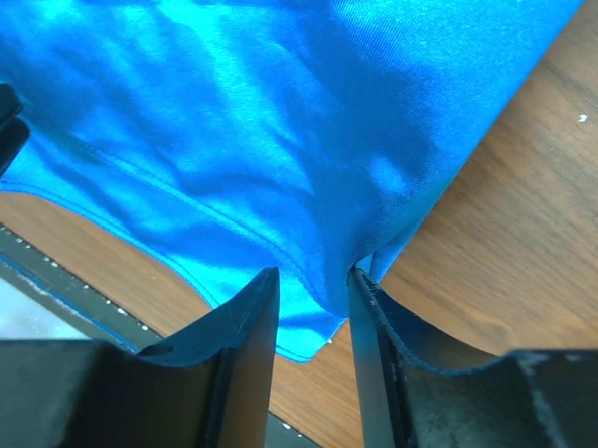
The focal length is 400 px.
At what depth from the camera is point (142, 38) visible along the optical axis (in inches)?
5.91

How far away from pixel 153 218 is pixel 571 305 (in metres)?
0.208

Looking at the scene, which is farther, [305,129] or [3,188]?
[3,188]

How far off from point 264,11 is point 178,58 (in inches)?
1.70

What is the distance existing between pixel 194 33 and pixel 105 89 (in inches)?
2.51

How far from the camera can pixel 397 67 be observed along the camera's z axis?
113 millimetres

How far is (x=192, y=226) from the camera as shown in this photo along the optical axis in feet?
0.707

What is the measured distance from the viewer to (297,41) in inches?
4.88

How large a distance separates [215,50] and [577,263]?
0.147 metres

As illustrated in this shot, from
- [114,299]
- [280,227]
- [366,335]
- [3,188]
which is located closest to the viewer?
[366,335]

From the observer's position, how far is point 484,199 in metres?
0.134

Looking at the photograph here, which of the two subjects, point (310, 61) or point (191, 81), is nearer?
point (310, 61)

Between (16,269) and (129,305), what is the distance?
13.4 cm

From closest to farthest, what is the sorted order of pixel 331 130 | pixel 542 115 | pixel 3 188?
pixel 542 115 < pixel 331 130 < pixel 3 188

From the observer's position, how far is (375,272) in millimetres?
169

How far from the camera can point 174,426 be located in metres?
0.034

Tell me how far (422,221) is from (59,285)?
35.3 cm

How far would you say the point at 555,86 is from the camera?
0.104 metres

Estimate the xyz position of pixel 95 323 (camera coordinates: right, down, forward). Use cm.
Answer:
(-19.8, 9.7, 39.1)

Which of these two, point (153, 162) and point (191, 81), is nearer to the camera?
point (191, 81)

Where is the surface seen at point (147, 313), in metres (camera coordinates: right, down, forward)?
(-0.126, 0.074, 0.332)

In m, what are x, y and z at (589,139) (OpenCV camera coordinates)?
(0.082, -0.024, 0.108)

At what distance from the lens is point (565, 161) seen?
11.5 centimetres
